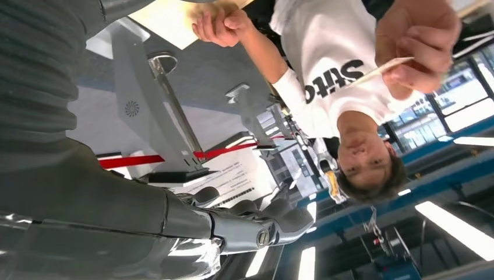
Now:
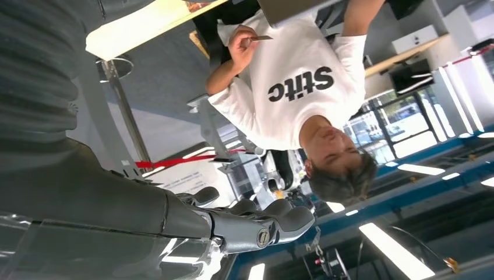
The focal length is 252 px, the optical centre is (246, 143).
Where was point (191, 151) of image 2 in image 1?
[231, 142]
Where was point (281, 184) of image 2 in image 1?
[334, 164]
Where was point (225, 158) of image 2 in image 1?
[268, 145]
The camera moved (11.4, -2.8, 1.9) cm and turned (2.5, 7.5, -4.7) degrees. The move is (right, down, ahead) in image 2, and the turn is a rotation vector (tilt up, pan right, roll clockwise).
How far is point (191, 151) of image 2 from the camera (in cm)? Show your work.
Same point in image 1: (231, 142)
Lens distortion: small
With the camera's turn undone = (231, 142) rotated by (-2.5, -7.5, 4.7) degrees = (197, 150)
Parallax in x = 197 - 191 = 6 px, too small to triangulate
Estimated depth ≈ 565.1 cm
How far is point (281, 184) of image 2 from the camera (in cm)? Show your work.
Same point in image 1: (334, 164)
Lens distortion: small
With the camera's turn undone = (334, 164) rotated by (-2.5, -7.5, 4.7) degrees = (296, 180)
Parallax in x = 296 - 281 = 15 px
Pixels from centre = 296 - 246 = 50 px
Depth = (focal length * move right - pixels from centre * move ahead) / parallax = (252 * 11.4 - 50 * 1.9) / 15 = (2872.8 - 95) / 15 = 2777.8 / 15 = 185.2 cm
